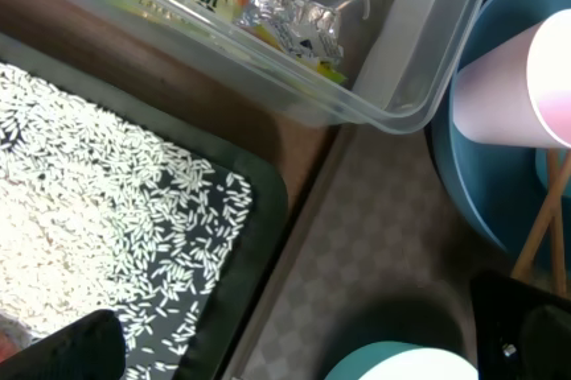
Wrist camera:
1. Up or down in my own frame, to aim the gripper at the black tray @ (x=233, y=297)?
Go down.
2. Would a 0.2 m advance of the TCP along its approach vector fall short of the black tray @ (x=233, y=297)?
No
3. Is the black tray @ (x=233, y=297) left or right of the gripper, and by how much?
It comes to 5.0 cm left.
